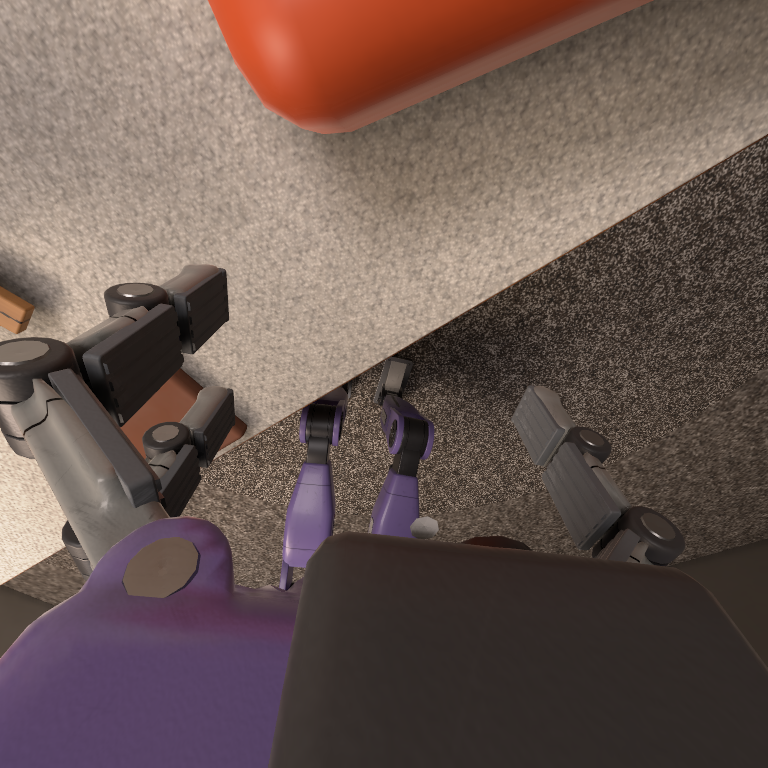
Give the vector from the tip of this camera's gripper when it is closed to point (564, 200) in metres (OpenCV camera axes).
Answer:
(0.144, -0.143, 0.122)

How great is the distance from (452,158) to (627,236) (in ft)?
3.336

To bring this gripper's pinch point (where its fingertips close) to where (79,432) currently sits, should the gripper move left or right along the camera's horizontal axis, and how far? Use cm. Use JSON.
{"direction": "left", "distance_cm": 4.8}

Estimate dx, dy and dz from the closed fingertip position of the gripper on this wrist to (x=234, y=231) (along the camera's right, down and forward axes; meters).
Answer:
(-0.123, -0.125, 0.135)

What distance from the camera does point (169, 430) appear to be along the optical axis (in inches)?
5.03

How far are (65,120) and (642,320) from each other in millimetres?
1401

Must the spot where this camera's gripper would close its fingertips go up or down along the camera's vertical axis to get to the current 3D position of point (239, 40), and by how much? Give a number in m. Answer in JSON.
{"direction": "up", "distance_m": 0.128}

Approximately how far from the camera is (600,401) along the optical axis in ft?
4.366

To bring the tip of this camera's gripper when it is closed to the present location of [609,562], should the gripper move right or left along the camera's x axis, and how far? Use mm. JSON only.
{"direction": "right", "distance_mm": 19}

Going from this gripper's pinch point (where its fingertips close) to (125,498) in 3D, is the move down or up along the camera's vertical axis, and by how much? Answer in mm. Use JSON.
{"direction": "down", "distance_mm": 19}

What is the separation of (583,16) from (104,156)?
12.35 inches

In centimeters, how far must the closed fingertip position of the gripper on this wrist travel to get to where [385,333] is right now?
19.2

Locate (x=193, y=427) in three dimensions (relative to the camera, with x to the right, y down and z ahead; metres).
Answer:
(-0.072, 0.016, 0.132)

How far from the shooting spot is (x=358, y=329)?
338 millimetres

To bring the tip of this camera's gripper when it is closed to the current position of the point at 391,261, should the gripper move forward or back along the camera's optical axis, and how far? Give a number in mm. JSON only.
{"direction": "forward", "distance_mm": 148}

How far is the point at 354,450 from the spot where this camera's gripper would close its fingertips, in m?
1.359

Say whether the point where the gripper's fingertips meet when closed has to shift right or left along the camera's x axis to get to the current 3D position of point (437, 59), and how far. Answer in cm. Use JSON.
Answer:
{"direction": "right", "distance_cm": 2.2}

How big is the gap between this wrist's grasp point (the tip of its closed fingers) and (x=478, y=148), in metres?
0.212

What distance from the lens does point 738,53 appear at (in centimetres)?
22.8

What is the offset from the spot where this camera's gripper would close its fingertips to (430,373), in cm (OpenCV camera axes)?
(16.9, -3.6, 110.7)
